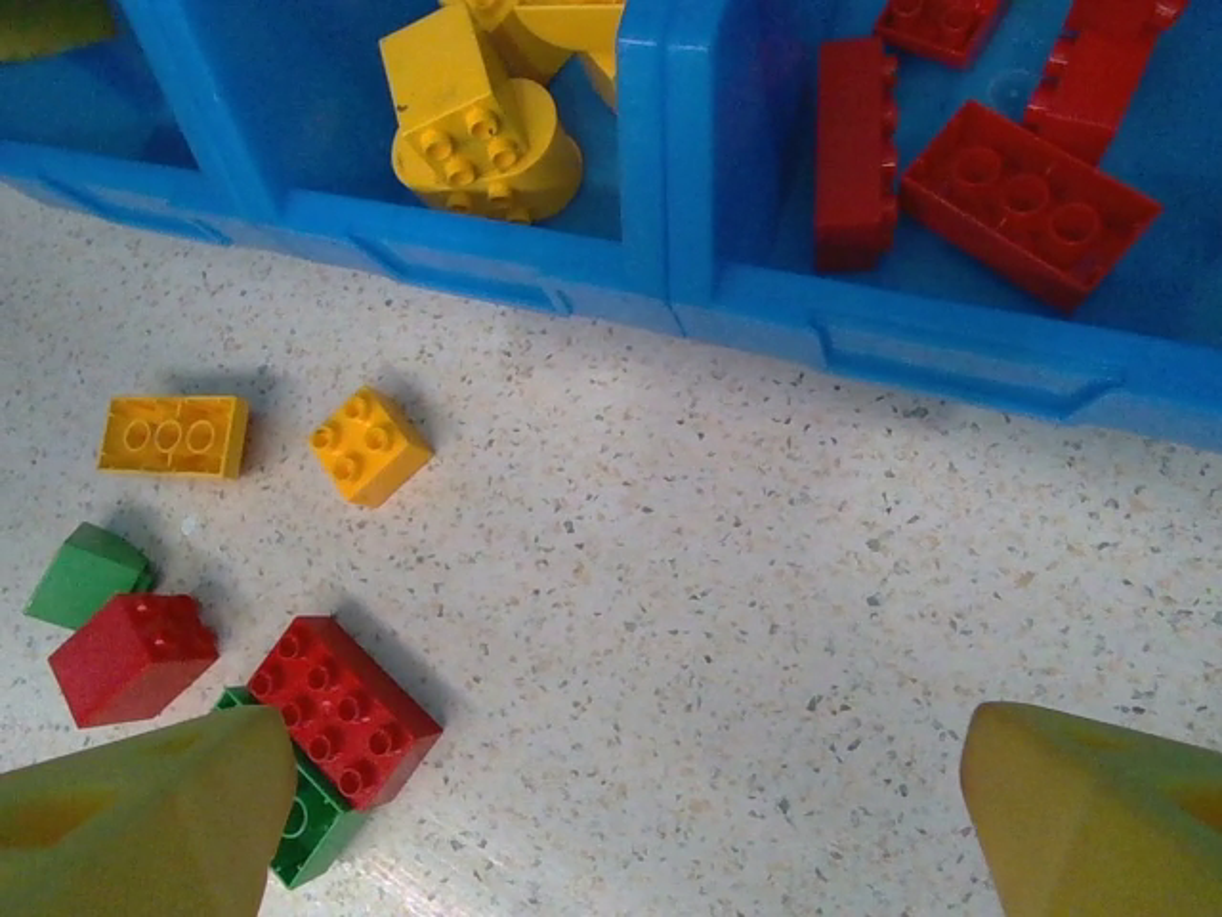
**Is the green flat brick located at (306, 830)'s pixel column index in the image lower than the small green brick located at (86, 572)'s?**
no

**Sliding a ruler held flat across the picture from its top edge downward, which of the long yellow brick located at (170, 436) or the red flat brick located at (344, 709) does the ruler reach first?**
the long yellow brick

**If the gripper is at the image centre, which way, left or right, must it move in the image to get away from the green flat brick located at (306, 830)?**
right

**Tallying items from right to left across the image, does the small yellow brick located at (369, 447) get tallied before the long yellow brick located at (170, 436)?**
yes

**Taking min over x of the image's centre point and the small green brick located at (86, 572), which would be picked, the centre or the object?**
the object

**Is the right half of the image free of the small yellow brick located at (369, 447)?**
yes

